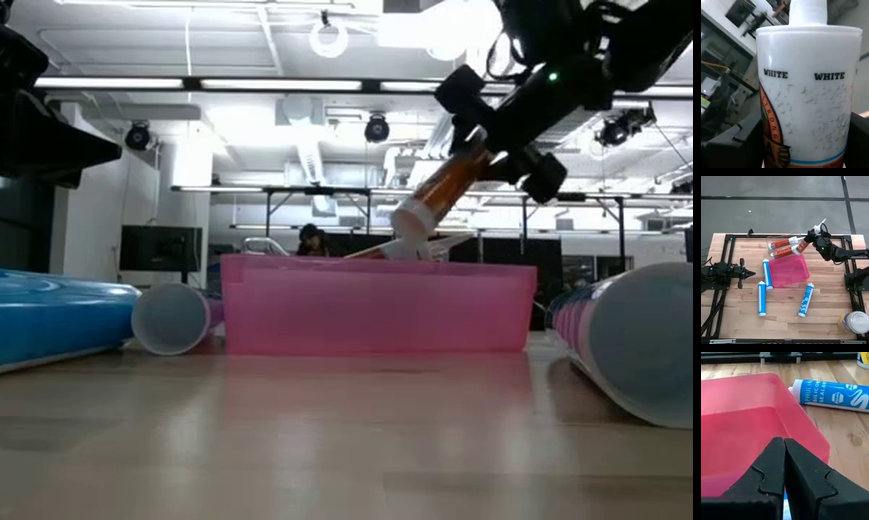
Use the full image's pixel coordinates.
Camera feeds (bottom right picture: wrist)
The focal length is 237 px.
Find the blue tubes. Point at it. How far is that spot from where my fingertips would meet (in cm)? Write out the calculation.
Where the fingertips would meet: at (788, 451), depth: about 11.0 cm
Blue tubes: at (856, 399), depth: about 42.7 cm
Forward = object depth - fingertip depth = 42.7 - 11.0 = 31.7 cm
Right of the fingertips: about 15.2 cm
Down from the fingertips: about -3.7 cm
Distance = sqrt(forward^2 + right^2 + down^2) = sqrt(31.7^2 + 15.2^2 + (-3.7)^2) = 35.3 cm
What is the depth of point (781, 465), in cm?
7.7
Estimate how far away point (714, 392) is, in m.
0.448
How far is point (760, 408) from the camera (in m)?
0.474
